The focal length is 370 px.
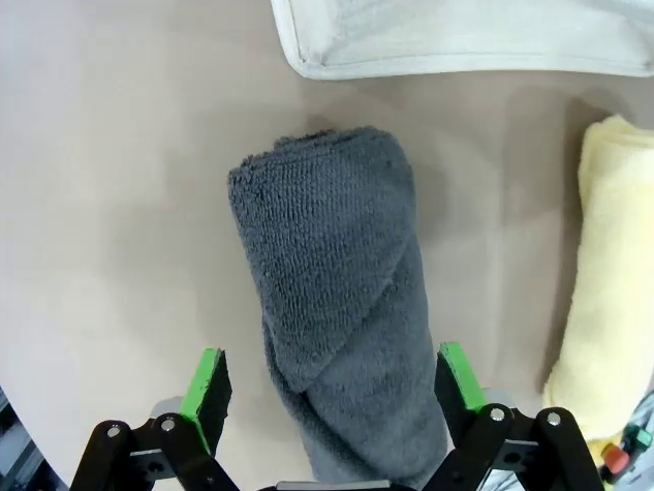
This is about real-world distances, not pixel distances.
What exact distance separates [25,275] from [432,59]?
0.294 metres

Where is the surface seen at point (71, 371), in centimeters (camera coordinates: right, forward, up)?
(-19.1, 22.3, -9.3)

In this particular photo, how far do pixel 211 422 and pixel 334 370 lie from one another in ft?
0.204

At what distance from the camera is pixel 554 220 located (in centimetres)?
21.5

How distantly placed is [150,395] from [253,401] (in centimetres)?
7.6

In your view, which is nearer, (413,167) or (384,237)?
(384,237)

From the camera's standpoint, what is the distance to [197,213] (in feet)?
0.658

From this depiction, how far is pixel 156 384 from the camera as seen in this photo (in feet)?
0.748

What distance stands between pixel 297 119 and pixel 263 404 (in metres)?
0.182

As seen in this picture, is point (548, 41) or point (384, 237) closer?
point (384, 237)

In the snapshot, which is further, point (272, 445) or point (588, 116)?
point (272, 445)

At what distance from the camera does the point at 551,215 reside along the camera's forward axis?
214 mm

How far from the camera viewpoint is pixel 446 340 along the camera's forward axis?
23.1 cm

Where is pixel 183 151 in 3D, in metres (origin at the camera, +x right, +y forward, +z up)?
(-0.078, 0.191, 0.052)

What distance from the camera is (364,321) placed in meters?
0.153

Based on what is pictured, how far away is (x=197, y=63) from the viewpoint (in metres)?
0.179

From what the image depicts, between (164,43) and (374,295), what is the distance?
0.173 m

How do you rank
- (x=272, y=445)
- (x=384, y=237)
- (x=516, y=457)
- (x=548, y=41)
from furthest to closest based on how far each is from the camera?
(x=272, y=445)
(x=548, y=41)
(x=384, y=237)
(x=516, y=457)

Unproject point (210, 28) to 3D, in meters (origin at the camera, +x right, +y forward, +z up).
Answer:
(-0.063, 0.174, 0.118)

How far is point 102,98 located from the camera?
7.03 inches

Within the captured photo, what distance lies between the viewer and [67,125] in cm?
18.0

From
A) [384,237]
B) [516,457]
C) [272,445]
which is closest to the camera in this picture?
[516,457]

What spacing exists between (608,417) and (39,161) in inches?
16.12
